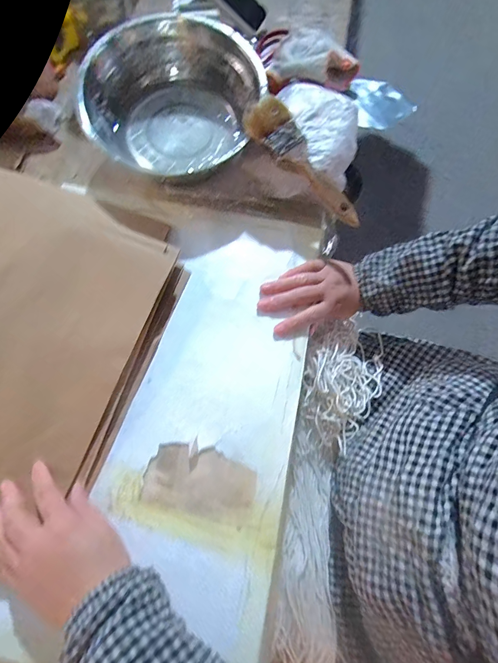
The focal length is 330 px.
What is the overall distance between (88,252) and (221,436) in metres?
0.265

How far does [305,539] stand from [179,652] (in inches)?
7.81

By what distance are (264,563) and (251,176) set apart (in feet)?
1.477

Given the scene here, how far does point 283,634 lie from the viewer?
38.1 cm

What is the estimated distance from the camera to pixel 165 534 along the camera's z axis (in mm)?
337

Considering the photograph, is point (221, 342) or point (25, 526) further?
point (221, 342)

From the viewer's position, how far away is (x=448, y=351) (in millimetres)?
435

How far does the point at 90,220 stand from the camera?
395mm

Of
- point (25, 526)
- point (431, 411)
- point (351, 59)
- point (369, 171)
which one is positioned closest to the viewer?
point (25, 526)

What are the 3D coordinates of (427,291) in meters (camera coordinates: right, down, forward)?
(0.209, -0.047, 0.388)

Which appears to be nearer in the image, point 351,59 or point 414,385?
point 414,385

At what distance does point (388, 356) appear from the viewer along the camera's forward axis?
45.6cm

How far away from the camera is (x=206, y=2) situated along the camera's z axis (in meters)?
0.547

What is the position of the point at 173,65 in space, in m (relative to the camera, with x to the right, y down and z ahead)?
(-0.111, -0.392, 0.488)

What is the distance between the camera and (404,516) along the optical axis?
0.295 metres

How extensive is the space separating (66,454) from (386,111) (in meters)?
0.646

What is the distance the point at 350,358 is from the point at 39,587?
397 mm

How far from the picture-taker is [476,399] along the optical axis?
340mm

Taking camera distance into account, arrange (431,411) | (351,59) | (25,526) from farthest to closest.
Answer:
(351,59), (431,411), (25,526)

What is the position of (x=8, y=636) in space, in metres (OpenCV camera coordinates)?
(-0.227, 0.289, 0.313)

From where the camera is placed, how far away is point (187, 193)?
0.464 meters

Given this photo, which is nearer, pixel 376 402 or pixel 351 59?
pixel 376 402

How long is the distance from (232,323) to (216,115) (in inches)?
12.72
